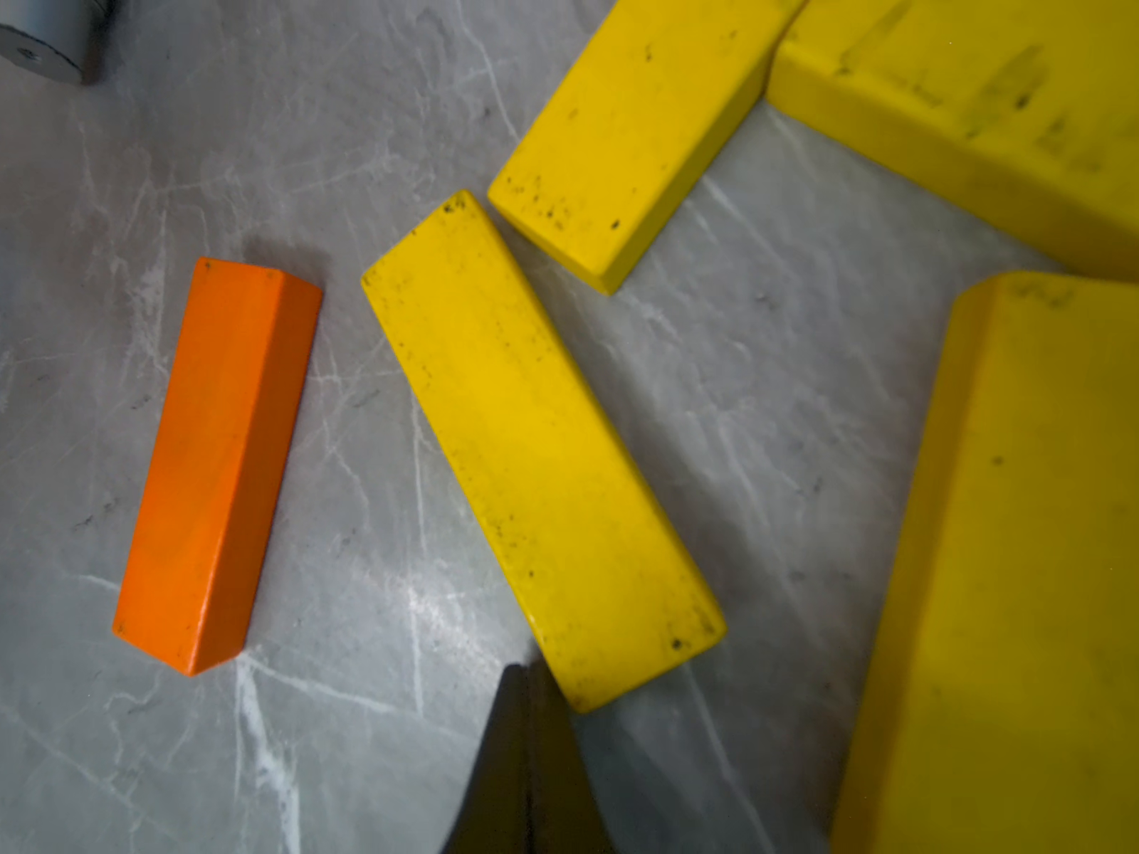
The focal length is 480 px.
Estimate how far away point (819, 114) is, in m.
0.088
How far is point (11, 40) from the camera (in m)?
0.144
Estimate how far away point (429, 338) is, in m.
0.097
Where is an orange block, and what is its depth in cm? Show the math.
Position in the image: (222, 446)
Opposite edges: (153, 454), (279, 483)
Size in pixels = √((279 − 153)² + (483 − 454)²) = 129 px
True size ≈ 3.1 cm
Distance from the camera = focal length × true size ÷ size in pixels = 480 × 3.1 ÷ 129 = 11.5 cm
